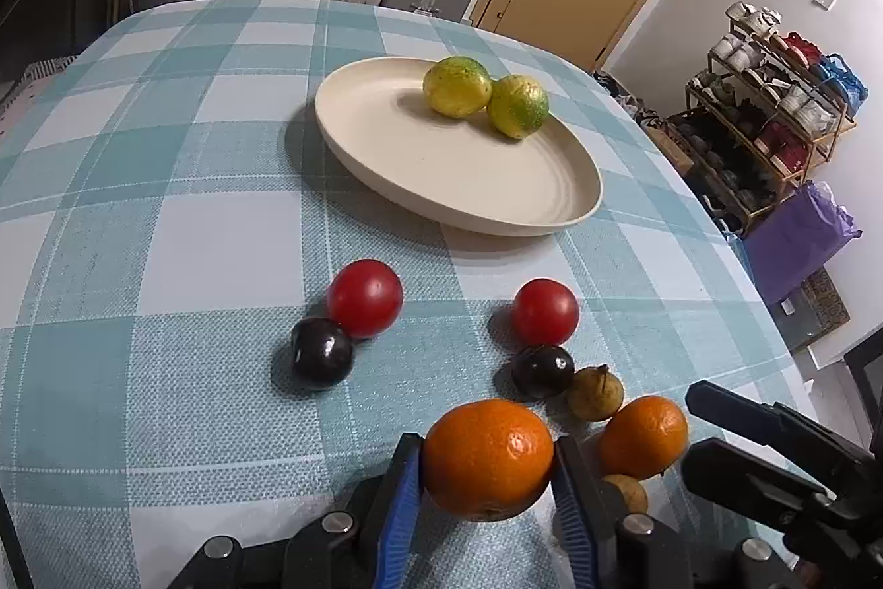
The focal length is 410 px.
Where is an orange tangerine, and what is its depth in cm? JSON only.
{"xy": [488, 455], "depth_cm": 10.5}
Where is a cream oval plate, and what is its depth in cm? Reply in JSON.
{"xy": [433, 172], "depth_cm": 25.2}
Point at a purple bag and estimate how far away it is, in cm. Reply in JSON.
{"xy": [800, 244], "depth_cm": 126.2}
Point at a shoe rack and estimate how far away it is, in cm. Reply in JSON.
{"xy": [763, 125], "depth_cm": 132.4}
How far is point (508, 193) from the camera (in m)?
0.272
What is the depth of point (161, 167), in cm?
16.9
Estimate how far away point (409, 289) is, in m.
0.201
